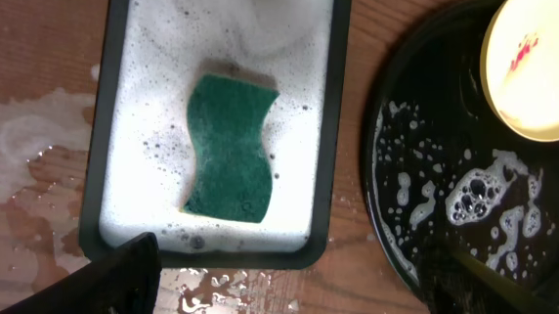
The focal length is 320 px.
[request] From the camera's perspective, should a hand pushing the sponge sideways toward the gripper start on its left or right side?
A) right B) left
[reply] B
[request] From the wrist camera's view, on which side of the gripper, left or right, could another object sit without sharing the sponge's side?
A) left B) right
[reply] B
